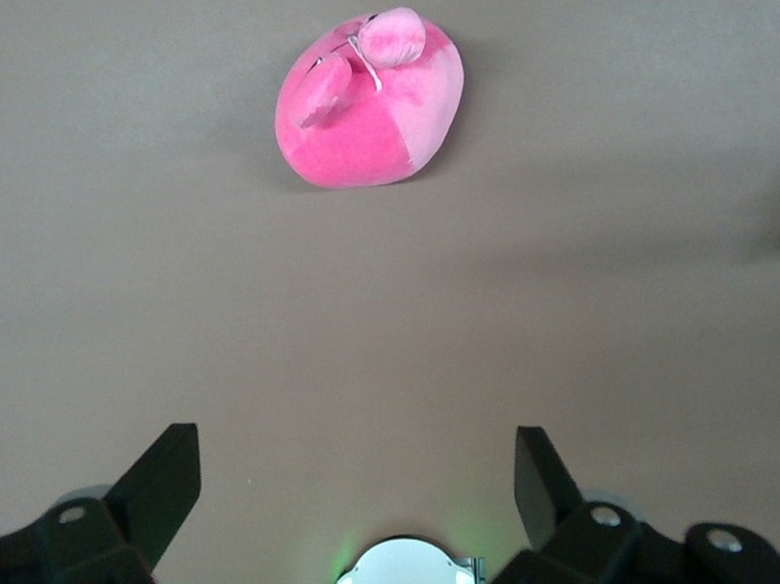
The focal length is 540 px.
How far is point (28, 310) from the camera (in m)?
0.64
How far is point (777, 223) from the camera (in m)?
0.60
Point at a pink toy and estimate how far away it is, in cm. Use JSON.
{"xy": [367, 100], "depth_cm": 45.9}
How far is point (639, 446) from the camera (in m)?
0.66
